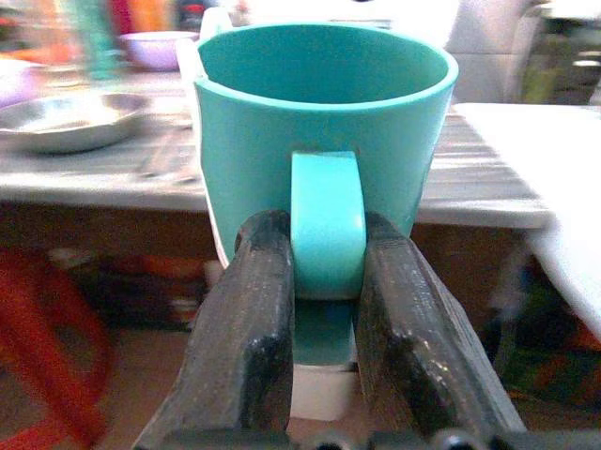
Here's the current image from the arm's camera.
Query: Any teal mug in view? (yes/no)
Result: yes
